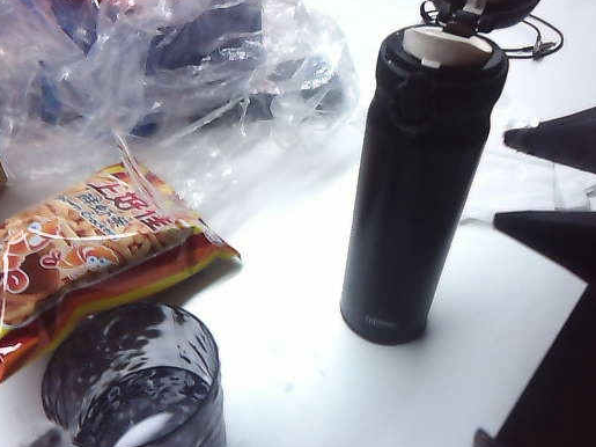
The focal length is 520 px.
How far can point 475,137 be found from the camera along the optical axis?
25.5cm

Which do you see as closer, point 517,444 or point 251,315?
point 517,444

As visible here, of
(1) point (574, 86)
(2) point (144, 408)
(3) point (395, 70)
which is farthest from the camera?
(1) point (574, 86)

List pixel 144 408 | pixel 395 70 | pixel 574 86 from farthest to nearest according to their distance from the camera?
pixel 574 86 → pixel 144 408 → pixel 395 70

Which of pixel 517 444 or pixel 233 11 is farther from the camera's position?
pixel 233 11

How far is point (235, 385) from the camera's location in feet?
1.11

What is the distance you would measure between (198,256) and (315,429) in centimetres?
15.0

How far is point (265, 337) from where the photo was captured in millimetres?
365

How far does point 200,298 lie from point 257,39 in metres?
0.24

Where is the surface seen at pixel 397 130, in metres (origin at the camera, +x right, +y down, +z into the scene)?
(0.048, -0.045, 0.255)

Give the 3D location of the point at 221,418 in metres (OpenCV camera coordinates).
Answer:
(-0.038, 0.098, 0.264)

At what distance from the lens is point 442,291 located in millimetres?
403

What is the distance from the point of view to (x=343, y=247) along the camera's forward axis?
0.43m

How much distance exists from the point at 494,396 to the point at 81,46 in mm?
394

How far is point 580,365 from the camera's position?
14.07 inches

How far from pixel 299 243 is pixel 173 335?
0.17m

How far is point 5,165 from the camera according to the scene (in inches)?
17.56

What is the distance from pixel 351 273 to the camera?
0.34 m

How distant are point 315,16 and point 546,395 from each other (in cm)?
37.5

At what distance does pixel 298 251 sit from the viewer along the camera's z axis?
0.43m

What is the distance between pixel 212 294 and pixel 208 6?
0.22 metres

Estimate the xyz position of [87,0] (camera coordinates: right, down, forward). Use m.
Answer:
(-0.186, -0.197, 0.479)

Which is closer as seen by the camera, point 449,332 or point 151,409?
point 151,409
